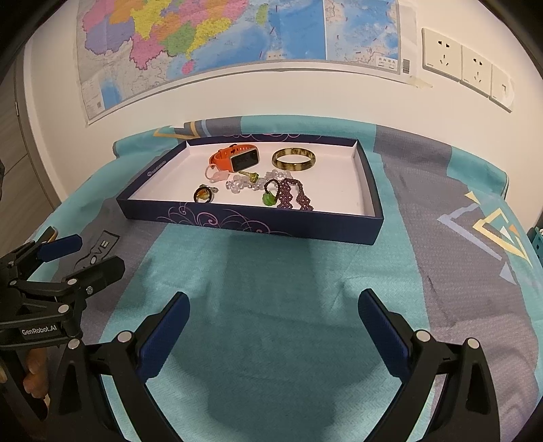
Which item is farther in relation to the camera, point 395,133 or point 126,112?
point 126,112

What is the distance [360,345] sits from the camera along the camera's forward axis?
112 mm

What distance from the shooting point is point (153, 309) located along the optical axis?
0.459 ft

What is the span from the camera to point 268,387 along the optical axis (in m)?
0.099

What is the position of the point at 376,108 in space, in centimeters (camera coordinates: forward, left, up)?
(29.1, -18.7, 22.8)

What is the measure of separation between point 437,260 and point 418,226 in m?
0.046

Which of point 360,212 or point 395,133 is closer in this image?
point 360,212

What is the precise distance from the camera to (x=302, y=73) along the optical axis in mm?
286

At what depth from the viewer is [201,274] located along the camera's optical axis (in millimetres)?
163

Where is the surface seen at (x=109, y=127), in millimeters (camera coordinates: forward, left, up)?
(441, 523, 344)

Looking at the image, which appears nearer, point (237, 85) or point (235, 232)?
point (235, 232)

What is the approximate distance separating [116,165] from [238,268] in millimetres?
488

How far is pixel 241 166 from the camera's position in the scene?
27.3 cm

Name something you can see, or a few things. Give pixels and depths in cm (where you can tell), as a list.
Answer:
- brown-green bangle (294, 159)
- green charm (269, 199): 21.1 cm
- orange smartwatch (234, 158): 26.0 cm
- map (238, 41)
- clear bead bracelet (244, 184)
- shallow dark blue box (251, 223): 18.3 cm

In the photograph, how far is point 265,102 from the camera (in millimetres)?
340

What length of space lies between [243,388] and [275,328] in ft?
0.150

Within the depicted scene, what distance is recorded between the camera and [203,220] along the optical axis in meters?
0.195

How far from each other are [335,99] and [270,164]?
185mm
